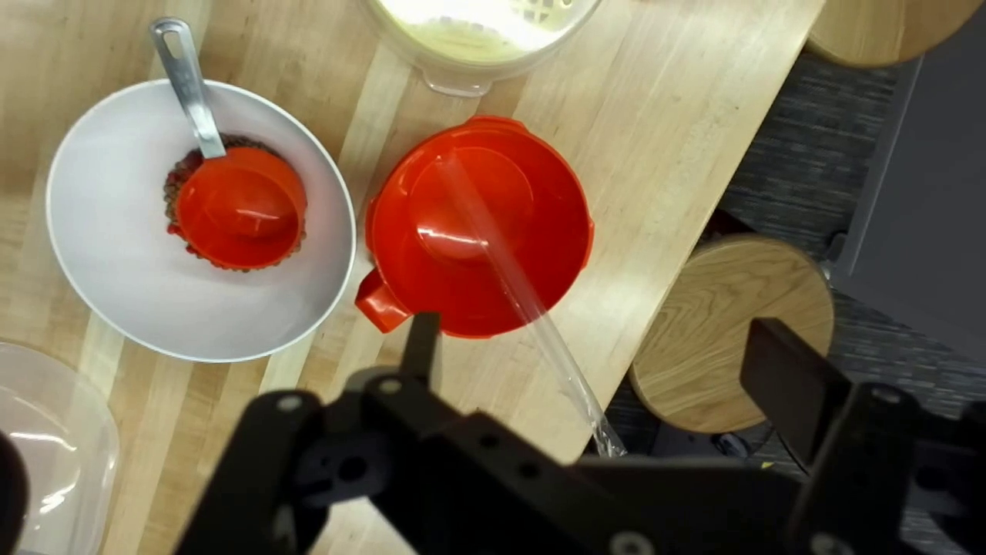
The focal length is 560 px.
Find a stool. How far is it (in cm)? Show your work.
Position in the image: (751, 278)
Endpoints: (690, 431), (789, 244)
Apparent size = sqrt((789 - 690)**2 + (431 - 244)**2) = 212 px
Real size ~ 32.9 cm
Depth = focal length * real size / apparent size = 560 * 32.9 / 212 = 86.9 cm
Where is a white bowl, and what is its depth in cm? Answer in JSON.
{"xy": [210, 314], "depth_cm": 39.0}
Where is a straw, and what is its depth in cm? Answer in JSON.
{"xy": [471, 203], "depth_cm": 41.2}
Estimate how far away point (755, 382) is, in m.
0.156
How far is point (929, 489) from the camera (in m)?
0.114
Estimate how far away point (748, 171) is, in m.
1.452
